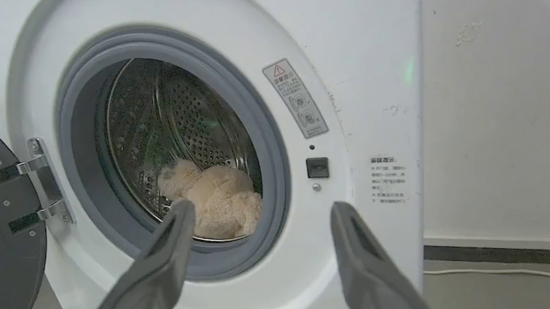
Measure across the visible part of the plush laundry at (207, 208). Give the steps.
True size ≈ 12.0 cm
Opposite edges: (204, 238), (212, 165)
Apparent size = √((212 - 204)² + (238 - 165)²) = 73 px
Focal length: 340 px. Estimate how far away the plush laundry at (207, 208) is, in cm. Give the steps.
Distance = focal length × true size / apparent size = 340 × 12.0 / 73 = 55.9 cm
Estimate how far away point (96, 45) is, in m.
0.392
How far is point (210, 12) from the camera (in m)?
0.328
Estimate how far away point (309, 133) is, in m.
0.345
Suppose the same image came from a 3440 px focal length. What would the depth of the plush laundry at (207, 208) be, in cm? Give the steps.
Distance = focal length × true size / apparent size = 3440 × 12.0 / 73 = 565.5 cm
